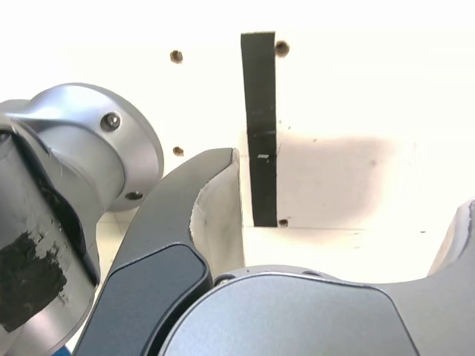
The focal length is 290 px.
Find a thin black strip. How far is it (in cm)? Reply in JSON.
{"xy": [256, 44], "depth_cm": 17.0}
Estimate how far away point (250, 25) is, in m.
0.17
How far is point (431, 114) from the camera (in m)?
0.18
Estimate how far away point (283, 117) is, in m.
0.19
